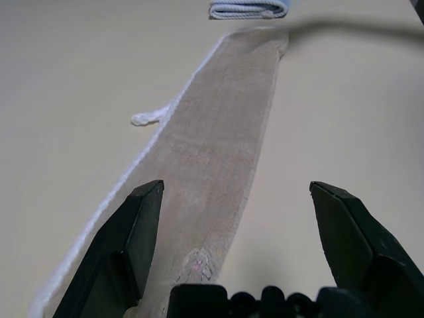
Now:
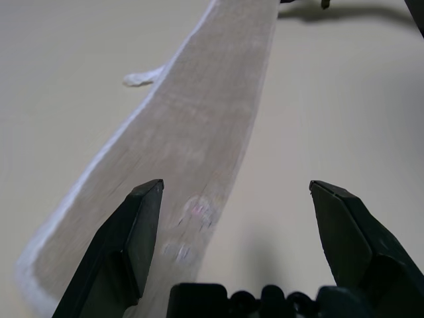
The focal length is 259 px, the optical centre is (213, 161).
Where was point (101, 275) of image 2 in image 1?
on the gripper
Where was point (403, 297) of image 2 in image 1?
on the gripper
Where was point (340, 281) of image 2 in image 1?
on the gripper
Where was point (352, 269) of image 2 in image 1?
on the gripper
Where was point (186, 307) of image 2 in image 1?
on the gripper
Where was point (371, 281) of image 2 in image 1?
on the gripper
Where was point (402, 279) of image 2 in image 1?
on the gripper
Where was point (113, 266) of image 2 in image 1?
on the gripper
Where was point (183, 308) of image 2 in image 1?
on the gripper
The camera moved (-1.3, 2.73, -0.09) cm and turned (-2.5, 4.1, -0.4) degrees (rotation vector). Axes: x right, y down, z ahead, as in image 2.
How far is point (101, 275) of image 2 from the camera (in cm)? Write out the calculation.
In image 1: it moves with the camera, so can't triangulate
Estimated depth: about 6.4 cm
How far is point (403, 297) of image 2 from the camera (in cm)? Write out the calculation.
In image 1: it moves with the camera, so can't triangulate
Estimated depth: about 6.6 cm
